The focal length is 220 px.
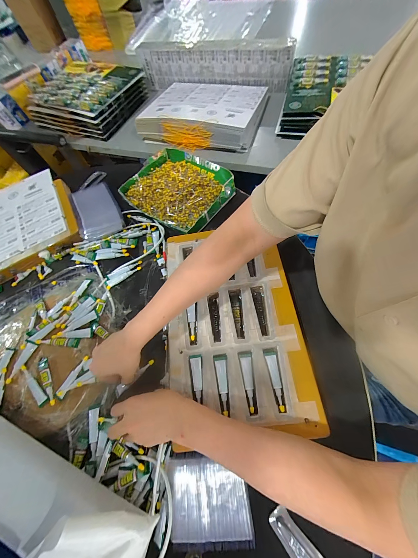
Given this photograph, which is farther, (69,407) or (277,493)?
(69,407)

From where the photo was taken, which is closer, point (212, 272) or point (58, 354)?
point (212, 272)

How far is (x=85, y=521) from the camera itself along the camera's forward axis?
0.233 m

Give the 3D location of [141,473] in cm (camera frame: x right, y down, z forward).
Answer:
(-9.9, 28.4, 31.4)

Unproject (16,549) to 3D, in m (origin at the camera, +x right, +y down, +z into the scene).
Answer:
(-0.211, 0.298, 0.237)

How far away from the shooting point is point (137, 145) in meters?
0.688

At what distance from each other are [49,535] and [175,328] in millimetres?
265

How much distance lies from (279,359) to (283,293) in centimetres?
11.4

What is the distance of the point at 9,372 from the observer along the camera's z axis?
419 mm

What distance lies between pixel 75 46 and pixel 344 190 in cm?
132.5

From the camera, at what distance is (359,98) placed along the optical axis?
169 mm

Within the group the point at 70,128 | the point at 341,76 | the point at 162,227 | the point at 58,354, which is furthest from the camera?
the point at 70,128

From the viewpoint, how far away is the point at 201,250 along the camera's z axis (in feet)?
0.943

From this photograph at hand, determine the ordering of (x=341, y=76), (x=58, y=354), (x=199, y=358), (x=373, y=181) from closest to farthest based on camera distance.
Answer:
(x=373, y=181)
(x=199, y=358)
(x=58, y=354)
(x=341, y=76)

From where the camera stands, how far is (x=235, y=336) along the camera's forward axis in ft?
1.206

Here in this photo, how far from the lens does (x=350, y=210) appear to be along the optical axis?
0.701ft

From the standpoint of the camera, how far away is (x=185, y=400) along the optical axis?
296 mm

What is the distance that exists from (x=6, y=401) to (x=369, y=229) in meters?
0.627

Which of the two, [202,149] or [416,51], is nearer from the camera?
[416,51]

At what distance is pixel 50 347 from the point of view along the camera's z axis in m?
0.426

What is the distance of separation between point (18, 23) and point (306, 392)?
6.348 feet

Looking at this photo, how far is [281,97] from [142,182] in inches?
22.07

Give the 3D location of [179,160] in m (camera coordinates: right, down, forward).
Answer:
(-0.083, -0.336, 0.616)
